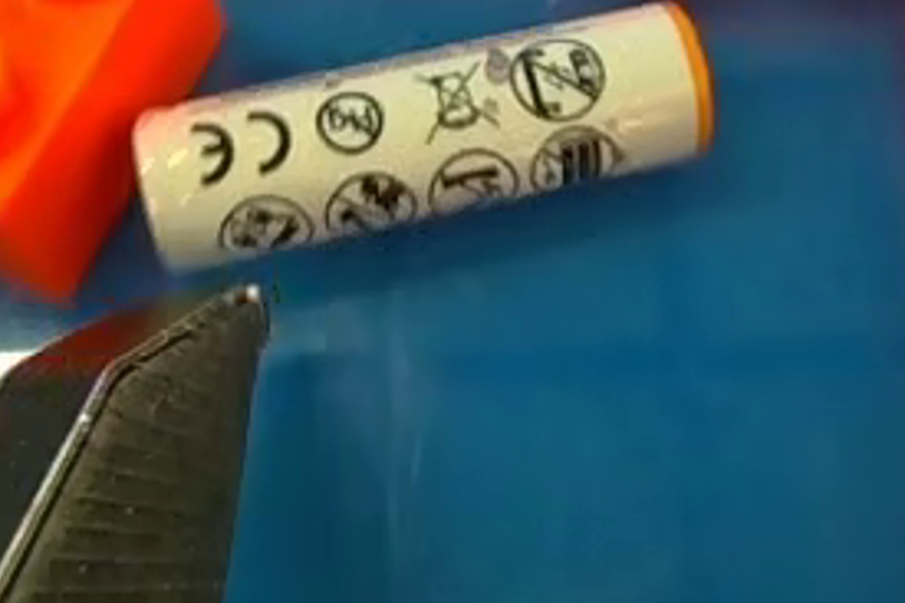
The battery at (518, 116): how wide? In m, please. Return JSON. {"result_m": 0.014}
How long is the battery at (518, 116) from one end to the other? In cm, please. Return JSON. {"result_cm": 4.8}
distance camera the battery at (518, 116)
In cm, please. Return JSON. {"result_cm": 10.9}
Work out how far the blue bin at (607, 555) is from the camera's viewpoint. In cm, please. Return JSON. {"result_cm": 10.7}
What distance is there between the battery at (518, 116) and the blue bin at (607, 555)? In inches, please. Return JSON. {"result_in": 1.5}
